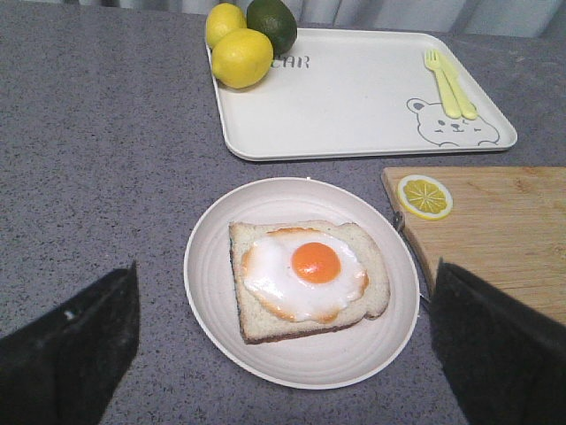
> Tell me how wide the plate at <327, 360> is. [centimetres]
19.5 cm
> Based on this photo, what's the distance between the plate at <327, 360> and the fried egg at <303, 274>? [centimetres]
6.9 cm
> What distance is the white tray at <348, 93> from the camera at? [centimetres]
58.1 cm
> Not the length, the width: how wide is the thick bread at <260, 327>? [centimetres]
13.3 cm
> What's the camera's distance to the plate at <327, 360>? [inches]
13.3 in
